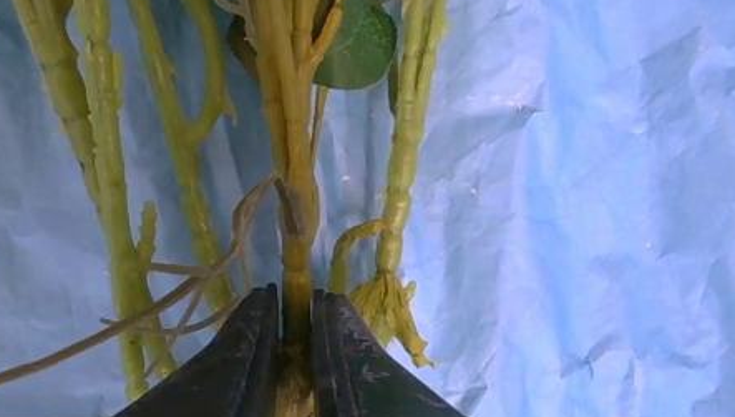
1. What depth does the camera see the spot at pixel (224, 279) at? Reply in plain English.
The spot at pixel (224, 279) sits about 15.4 cm away.
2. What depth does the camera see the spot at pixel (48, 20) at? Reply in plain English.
The spot at pixel (48, 20) sits about 13.0 cm away.
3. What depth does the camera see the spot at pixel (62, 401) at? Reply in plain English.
The spot at pixel (62, 401) sits about 15.7 cm away.
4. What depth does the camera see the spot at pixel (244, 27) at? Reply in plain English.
The spot at pixel (244, 27) sits about 14.4 cm away.
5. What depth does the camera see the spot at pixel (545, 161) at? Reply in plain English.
The spot at pixel (545, 161) sits about 17.8 cm away.
